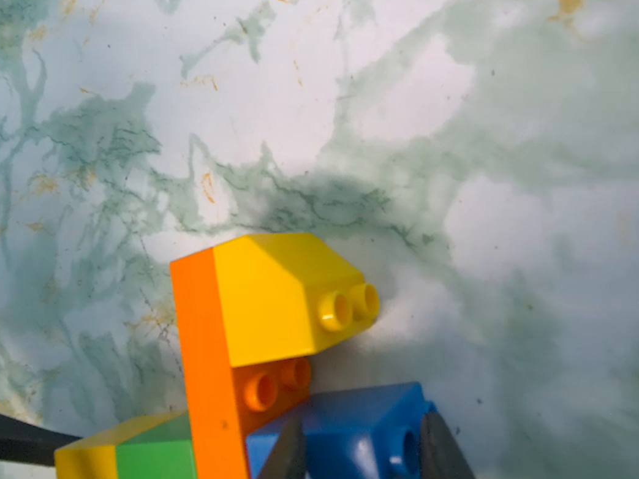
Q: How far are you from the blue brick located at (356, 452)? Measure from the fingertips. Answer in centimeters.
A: 0.9 cm
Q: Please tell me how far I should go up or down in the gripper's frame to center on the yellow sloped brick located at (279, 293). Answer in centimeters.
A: Up 2.6 cm
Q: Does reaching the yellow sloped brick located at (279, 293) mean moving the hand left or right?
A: Left
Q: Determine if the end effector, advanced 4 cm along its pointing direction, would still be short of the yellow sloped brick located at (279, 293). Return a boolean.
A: False
